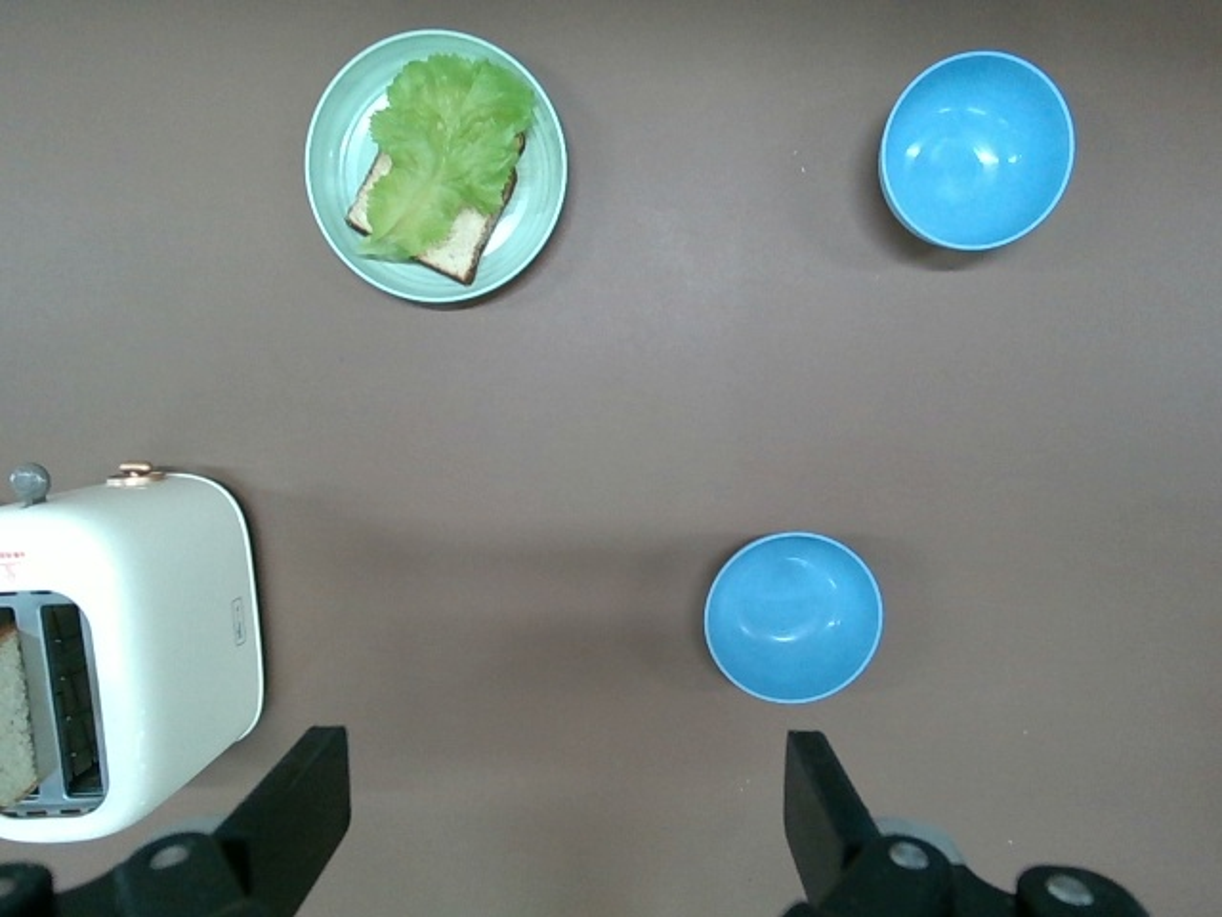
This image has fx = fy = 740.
[INFO] Distance (the toaster located at 128,606, the plate located at 340,151) (meters): 0.37
[INFO] the blue bowl located at 978,134 physical width (meters): 0.13
[INFO] the toaster depth (meters): 0.47
